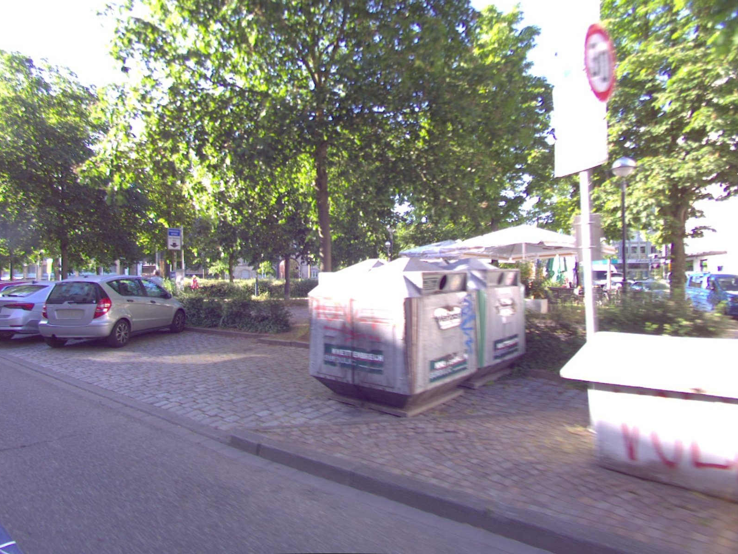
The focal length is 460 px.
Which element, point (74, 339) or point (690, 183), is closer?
point (74, 339)

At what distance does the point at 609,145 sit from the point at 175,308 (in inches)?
441

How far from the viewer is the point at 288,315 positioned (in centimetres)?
1089

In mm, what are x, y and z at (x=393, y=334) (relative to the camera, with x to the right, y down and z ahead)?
(238, 566, 4694)

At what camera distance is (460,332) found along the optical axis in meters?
5.25

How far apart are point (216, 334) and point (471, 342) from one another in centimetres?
831

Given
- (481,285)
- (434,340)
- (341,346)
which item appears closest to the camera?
(434,340)

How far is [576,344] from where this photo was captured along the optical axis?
679cm

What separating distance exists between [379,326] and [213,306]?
925 cm

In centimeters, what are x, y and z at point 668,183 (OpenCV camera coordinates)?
(805, -245, 1309)

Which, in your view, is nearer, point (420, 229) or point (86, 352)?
point (86, 352)

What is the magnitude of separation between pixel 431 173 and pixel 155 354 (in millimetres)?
6564

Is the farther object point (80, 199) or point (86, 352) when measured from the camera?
point (80, 199)

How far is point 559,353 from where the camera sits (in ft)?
22.0

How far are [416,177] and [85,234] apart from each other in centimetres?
1636

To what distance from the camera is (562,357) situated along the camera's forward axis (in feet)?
21.8

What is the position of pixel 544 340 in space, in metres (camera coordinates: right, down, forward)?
(2.54, 0.90, 6.93)

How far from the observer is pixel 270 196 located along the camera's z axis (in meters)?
11.6

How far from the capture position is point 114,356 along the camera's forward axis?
9.10 m

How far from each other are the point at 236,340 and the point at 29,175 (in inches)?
488

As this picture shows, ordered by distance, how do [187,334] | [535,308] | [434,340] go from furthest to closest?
1. [187,334]
2. [535,308]
3. [434,340]

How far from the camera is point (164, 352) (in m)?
9.53

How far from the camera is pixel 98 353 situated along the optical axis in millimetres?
9447
